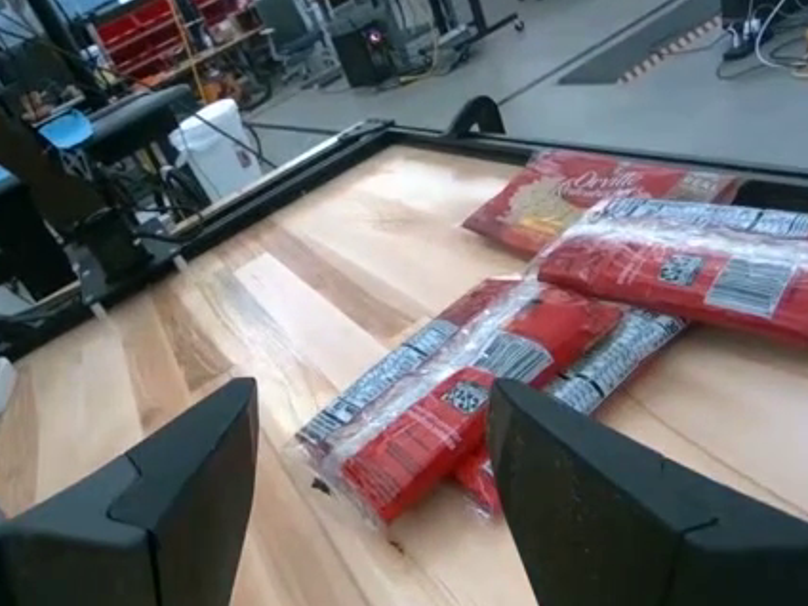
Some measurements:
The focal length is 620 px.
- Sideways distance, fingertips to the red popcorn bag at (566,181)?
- Compared with the fingertips, the red popcorn bag at (566,181) sits off to the side by 16.4 centimetres to the right.
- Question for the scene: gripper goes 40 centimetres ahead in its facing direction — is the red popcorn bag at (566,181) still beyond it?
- no
